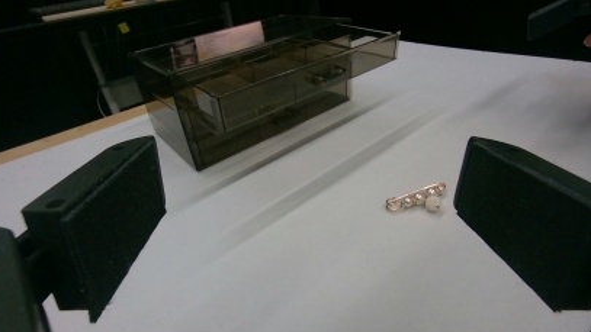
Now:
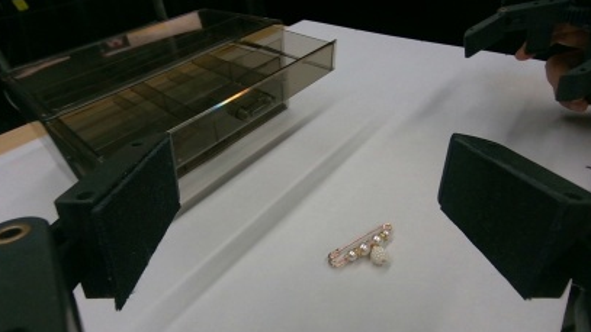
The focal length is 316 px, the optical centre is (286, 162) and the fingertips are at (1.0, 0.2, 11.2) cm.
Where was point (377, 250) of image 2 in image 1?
[431, 198]
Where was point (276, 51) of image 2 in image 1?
[343, 45]
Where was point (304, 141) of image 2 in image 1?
[364, 123]
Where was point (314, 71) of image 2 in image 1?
[377, 60]
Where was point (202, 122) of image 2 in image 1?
[287, 77]
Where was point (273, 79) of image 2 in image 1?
[344, 56]
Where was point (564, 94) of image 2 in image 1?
out of view
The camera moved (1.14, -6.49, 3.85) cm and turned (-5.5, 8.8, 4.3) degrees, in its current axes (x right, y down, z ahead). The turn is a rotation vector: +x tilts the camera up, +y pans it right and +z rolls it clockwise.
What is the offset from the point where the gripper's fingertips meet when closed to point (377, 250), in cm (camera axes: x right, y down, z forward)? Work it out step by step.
In image 1: (431, 198)
Lens distortion: small
Corrected for the turn = (431, 198) rotated by (5.5, -8.8, -4.3) degrees = (376, 158)
Disparity in y = 158 - 250 = -92 px
Pixels from centre = 158 - 162 = -4 px
Depth = (focal length * move down - pixels from centre * move ahead) / disparity = (316 * (-6.49) - (-4) * 3.85) / (-92) = (-2050.84 - (-15.4)) / (-92) = -2035.44 / (-92) = 22.1 cm
Right of the camera = (x - centre x) * depth / focal length = (377 - 286) * 22.1 / 316 = 6.4 cm
Down from the camera = (y - centre y) * depth / focal length = (250 - 162) * 22.1 / 316 = 6.2 cm
From the fingertips = (right, down, depth) - fingertips = (6.4, 6.2, 22.1) - (1.0, 0.2, 11.2) = (5.4, 6.0, 10.9) cm
Is that point where the fingertips would close? no
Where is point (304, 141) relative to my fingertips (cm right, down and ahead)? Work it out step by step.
In image 1: (364, 123)
Lens distortion: small
Corrected for the turn = (364, 123) rotated by (5.5, -8.8, -4.3) degrees = (311, 89)
Disparity in y = 89 - 141 = -52 px
Pixels from centre = 89 - 162 = -73 px
Depth = (focal length * move down - pixels from centre * move ahead) / disparity = (316 * (-6.49) - (-73) * 3.85) / (-52) = (-2050.84 - (-281.05)) / (-52) = -1769.79 / (-52) = 34.0 cm
Right of the camera = (x - centre x) * depth / focal length = (304 - 286) * 34.0 / 316 = 1.9 cm
Down from the camera = (y - centre y) * depth / focal length = (141 - 162) * 34.0 / 316 = -2.3 cm
From the fingertips = (right, down, depth) - fingertips = (1.9, -2.3, 34.0) - (1.0, 0.2, 11.2) = (0.9, -2.5, 22.8) cm
Is that point where the fingertips would close? no
